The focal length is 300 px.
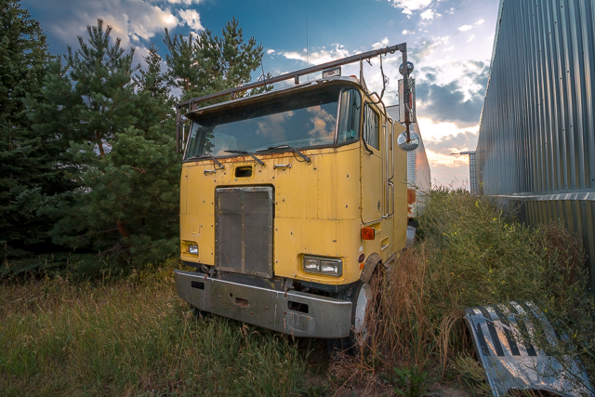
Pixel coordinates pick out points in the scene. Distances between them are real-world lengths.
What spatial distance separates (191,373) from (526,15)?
6.91 meters

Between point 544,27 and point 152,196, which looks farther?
point 152,196

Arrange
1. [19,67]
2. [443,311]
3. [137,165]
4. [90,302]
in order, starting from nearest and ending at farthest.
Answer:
[443,311], [90,302], [137,165], [19,67]

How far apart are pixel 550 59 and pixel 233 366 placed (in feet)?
17.3

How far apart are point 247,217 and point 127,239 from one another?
17.0ft

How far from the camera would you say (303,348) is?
358 centimetres

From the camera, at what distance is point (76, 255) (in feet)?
26.6

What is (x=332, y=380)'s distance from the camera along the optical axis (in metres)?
2.87

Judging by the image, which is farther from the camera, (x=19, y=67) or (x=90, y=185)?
(x=19, y=67)

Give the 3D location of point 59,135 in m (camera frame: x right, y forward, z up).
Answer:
(-6.42, 8.12, 1.70)

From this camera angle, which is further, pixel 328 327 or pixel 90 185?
pixel 90 185

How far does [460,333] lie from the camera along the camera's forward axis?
126 inches

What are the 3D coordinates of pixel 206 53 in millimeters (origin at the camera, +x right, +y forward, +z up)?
(-3290, 10945, 5263)

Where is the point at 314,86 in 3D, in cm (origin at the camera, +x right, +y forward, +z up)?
(18, 318, 117)

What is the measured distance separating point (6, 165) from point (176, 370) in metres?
8.10

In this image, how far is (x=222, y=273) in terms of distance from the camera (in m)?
3.52

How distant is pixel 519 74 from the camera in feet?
18.2

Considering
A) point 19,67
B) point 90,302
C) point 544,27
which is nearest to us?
point 544,27

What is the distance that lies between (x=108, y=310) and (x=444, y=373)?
434 cm

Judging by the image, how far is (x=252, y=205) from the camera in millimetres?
3307

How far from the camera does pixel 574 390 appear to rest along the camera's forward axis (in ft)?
7.07

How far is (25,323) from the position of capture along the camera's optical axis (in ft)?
13.6

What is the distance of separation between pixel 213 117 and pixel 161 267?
4.53 metres
